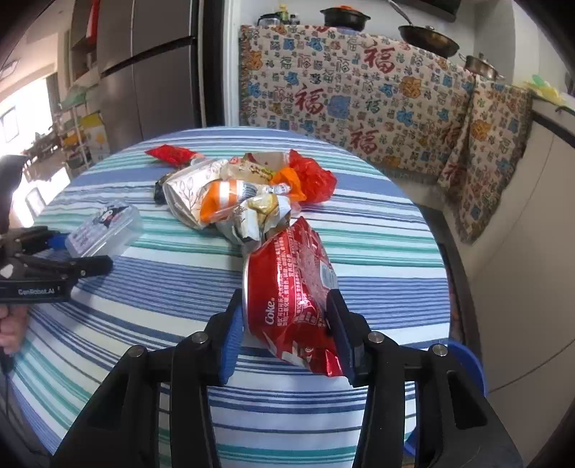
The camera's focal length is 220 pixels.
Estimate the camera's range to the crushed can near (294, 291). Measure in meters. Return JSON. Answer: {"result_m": 0.105}
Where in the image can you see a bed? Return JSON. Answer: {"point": null}
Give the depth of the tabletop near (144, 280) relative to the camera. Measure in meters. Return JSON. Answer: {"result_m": 0.168}
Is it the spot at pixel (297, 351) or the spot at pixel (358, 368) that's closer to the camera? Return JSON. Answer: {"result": "spot at pixel (358, 368)"}
